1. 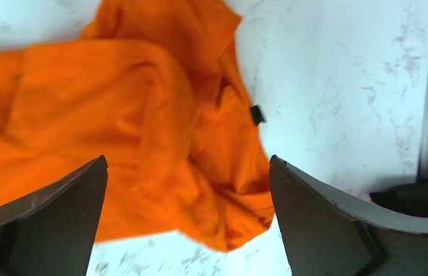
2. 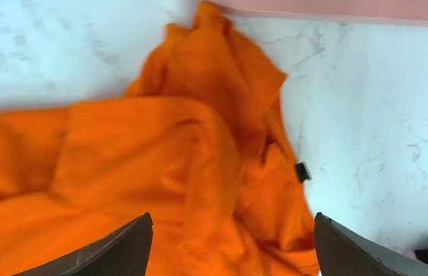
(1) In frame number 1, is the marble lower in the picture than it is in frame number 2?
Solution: No.
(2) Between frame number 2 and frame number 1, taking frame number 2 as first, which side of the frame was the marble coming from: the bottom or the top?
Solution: The bottom.
